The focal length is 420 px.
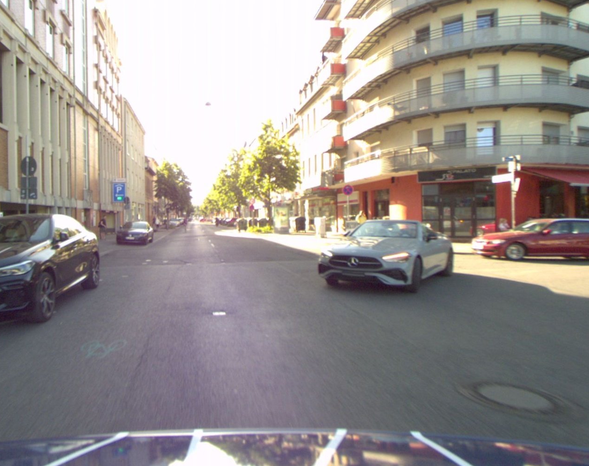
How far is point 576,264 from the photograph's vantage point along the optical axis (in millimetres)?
14764

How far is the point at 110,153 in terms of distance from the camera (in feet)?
105

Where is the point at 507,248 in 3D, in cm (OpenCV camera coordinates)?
(664, 47, 1595)

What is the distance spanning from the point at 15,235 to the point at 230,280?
4774mm

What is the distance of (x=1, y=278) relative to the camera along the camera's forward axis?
5036mm

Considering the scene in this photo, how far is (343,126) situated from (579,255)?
22.7 metres

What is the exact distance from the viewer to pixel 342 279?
10.2 m

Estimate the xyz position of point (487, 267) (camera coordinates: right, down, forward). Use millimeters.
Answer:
(4988, 908, 13153)

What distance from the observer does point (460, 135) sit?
80.8 ft

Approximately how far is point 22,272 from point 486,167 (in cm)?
2220

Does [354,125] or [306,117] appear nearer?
[354,125]

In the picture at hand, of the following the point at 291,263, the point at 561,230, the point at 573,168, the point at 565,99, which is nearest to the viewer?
the point at 291,263

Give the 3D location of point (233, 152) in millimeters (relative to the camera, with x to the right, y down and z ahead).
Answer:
(-9938, -12309, 64053)

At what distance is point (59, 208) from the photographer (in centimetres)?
2022

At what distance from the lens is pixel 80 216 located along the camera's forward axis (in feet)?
76.2

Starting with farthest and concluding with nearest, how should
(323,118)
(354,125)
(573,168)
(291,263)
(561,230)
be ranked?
(323,118) > (354,125) > (573,168) > (561,230) > (291,263)

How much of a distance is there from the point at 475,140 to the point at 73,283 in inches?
859

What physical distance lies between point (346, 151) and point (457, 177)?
12.1 m

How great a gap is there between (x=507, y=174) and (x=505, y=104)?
5813mm

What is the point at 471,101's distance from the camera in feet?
74.4

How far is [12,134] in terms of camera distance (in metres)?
14.0

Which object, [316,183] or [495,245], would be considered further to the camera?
[316,183]

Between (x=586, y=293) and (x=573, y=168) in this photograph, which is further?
(x=573, y=168)
